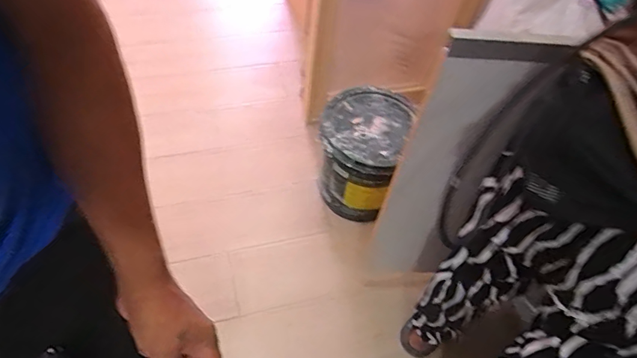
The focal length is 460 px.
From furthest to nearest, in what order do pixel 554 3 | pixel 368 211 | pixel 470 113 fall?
pixel 368 211 → pixel 554 3 → pixel 470 113

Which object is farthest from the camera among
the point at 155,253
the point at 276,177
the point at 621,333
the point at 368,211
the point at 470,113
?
the point at 276,177

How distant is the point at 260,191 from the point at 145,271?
1061 millimetres

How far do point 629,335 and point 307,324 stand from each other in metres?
0.851

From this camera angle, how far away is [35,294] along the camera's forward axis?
627mm

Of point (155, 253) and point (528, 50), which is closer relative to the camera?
point (155, 253)

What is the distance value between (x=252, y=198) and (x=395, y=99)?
21.68 inches

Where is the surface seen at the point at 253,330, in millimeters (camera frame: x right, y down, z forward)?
(-175, 411, 1246)

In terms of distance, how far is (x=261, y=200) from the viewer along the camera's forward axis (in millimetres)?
1483

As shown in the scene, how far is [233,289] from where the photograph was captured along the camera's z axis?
1.310 metres

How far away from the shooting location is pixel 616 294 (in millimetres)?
523

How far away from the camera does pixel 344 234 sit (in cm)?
141.8

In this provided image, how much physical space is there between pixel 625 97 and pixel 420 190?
0.746 metres

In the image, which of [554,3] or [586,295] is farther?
[554,3]

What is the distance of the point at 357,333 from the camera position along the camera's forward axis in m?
1.258

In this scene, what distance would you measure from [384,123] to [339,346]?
620 mm

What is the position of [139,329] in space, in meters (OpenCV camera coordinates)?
(-0.172, 0.145, 0.442)

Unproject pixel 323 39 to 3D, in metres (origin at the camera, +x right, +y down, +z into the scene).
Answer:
(0.016, -0.424, 1.397)

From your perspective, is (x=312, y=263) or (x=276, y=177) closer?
(x=312, y=263)

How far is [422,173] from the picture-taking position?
1.153m

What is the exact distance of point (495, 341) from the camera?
1496mm

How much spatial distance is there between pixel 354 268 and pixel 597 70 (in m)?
0.989

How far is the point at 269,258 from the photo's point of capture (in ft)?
4.526
